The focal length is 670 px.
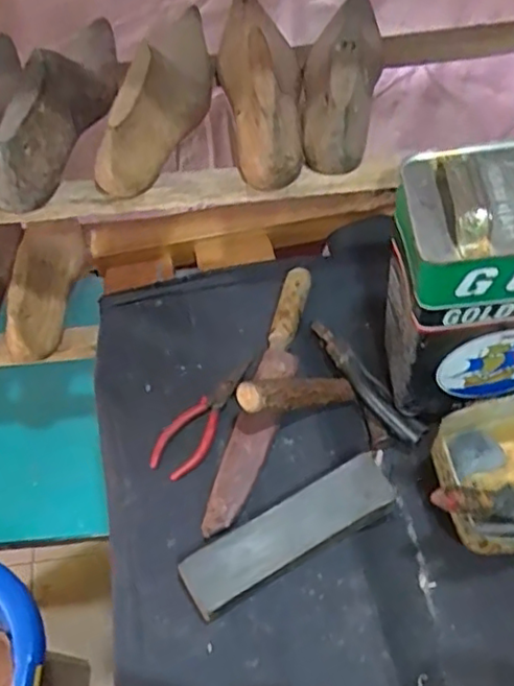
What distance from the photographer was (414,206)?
49.1 centimetres

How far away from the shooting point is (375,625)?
548mm

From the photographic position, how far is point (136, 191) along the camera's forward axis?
58.3 centimetres

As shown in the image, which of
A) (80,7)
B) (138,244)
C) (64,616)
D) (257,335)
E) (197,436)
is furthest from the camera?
(64,616)

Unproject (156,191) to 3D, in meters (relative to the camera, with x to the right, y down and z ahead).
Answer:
(-0.087, -0.130, 0.592)

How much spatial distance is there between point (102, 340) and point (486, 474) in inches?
16.41

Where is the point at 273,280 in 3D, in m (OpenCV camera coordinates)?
(0.018, -0.068, 0.748)

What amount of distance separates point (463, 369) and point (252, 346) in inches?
8.68

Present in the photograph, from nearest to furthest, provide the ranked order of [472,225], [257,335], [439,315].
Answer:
[472,225], [439,315], [257,335]

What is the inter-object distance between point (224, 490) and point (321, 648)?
162 mm

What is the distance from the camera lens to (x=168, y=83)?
1.989ft

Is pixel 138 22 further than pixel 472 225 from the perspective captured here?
Yes

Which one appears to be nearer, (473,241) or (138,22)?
(473,241)

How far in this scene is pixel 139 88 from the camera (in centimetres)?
56.3

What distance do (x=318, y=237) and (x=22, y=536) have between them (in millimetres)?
550

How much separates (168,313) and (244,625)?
345 mm

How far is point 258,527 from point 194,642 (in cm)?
10.9

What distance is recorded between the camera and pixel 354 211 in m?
0.803

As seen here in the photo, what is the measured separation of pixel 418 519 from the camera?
635 millimetres

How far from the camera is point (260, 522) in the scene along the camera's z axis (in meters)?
0.565

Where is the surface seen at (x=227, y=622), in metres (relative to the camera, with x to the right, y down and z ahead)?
(-0.025, 0.237, 0.550)

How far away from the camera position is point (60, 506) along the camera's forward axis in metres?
0.900

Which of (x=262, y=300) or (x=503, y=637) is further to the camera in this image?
(x=262, y=300)
